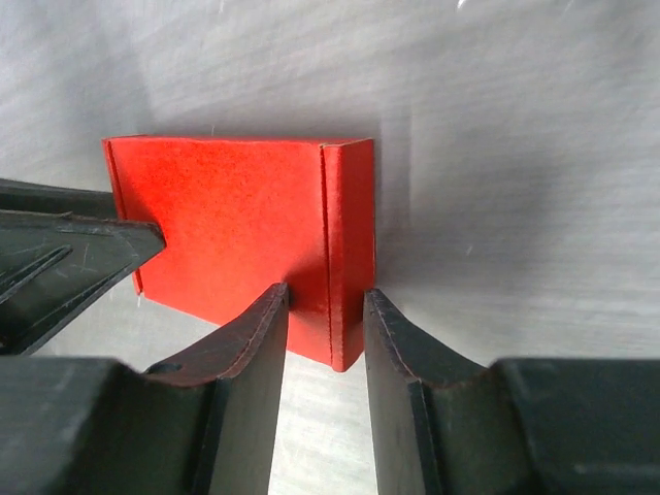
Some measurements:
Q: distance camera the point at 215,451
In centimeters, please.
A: I'd say 6 cm.
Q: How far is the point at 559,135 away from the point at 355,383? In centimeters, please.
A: roughly 13 cm
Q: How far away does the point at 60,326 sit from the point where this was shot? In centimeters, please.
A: Looks like 17 cm.
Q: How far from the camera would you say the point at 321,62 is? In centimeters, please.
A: Looks like 14 cm.
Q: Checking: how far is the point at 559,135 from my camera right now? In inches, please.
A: The camera is 4 in from the point at 559,135.
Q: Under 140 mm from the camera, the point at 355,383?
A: No
